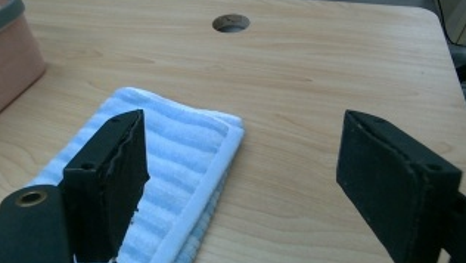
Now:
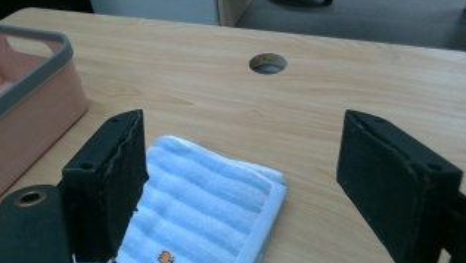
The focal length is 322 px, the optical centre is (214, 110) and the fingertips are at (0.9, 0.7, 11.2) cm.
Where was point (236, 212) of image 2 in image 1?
[194, 154]
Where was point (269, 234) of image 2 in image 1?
[225, 172]
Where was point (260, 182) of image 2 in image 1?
[217, 124]
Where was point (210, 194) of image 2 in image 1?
[167, 139]
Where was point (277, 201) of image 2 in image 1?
[235, 142]
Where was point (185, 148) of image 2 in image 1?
[142, 98]
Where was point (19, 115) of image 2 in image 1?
out of view
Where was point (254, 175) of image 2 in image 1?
[212, 118]
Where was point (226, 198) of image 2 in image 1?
[183, 142]
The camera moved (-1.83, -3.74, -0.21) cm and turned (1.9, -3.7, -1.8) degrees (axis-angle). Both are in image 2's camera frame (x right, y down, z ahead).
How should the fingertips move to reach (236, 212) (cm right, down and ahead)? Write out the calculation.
Match in image 1: (194, 154)
Lens distortion: small
With the camera's turn undone = (194, 154) rotated by (-1.9, 3.7, 1.8) degrees = (213, 165)
Disparity in y = 165 − 212 = -47 px
Pixels from centre = 165 − 110 = 55 px
Depth = (focal length × move down − pixels from centre × move ahead) ÷ disparity = (322 × (-3.74) − 55 × (-0.21)) ÷ (-47) = (-1204.28 − (-11.55)) ÷ (-47) = -1192.73 ÷ (-47) = 25.4 cm
Right of the camera = (x − centre x) × depth ÷ focal length = (236 − 214) × 25.4 ÷ 322 = 1.7 cm
Down from the camera = (y − centre y) × depth ÷ focal length = (212 − 110) × 25.4 ÷ 322 = 8.0 cm
Offset = (right, down, depth) − fingertips = (1.7, 8.0, 25.4) − (0.9, 0.7, 11.2) = (0.8, 7.3, 14.2) cm
Between the fingers? no
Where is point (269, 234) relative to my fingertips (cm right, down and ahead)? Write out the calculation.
Match in image 1: (225, 172)
Lens distortion: small
With the camera's turn undone = (225, 172) rotated by (-1.9, 3.7, 1.8) degrees = (244, 184)
Disparity in y = 184 − 234 = -50 px
Pixels from centre = 184 − 110 = 74 px
Depth = (focal length × move down − pixels from centre × move ahead) ÷ disparity = (322 × (-3.74) − 74 × (-0.21)) ÷ (-50) = (-1204.28 − (-15.54)) ÷ (-50) = -1188.74 ÷ (-50) = 23.8 cm
Right of the camera = (x − centre x) × depth ÷ focal length = (269 − 214) × 23.8 ÷ 322 = 4.1 cm
Down from the camera = (y − centre y) × depth ÷ focal length = (234 − 110) × 23.8 ÷ 322 = 9.2 cm
Offset = (right, down, depth) − fingertips = (4.1, 9.2, 23.8) − (0.9, 0.7, 11.2) = (3.2, 8.5, 12.6) cm
Between the fingers? no
